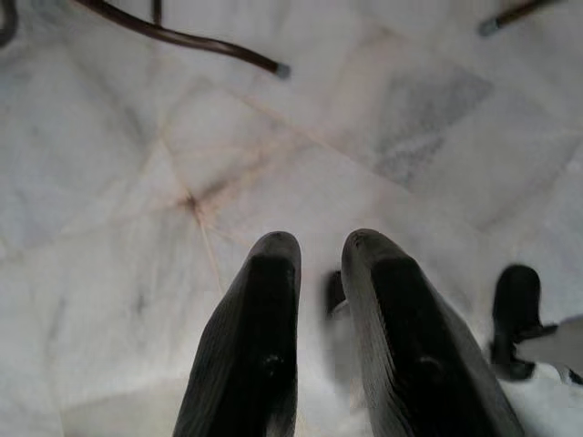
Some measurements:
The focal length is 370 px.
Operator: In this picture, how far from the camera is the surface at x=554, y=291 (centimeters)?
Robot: About 64.9 centimeters.
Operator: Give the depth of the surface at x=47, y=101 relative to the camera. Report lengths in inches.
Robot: About 33.7 inches.
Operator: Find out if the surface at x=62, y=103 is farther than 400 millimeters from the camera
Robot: Yes.
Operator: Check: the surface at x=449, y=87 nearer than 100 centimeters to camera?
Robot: Yes.
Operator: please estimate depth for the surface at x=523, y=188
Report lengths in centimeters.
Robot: About 66.6 centimeters.
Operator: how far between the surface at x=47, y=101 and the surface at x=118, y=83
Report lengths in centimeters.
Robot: About 19.4 centimeters.
